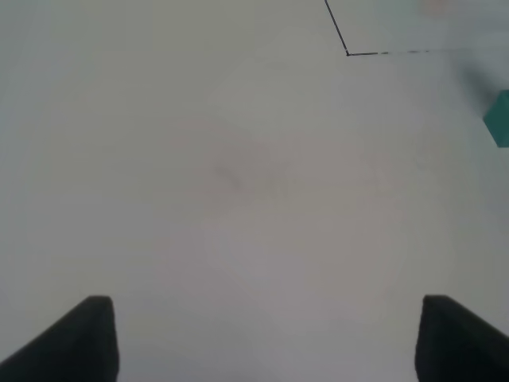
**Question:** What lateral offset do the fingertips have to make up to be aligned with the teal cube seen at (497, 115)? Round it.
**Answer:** Close to 23 centimetres to the right.

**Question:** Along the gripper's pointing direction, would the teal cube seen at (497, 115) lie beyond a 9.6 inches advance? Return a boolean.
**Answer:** true

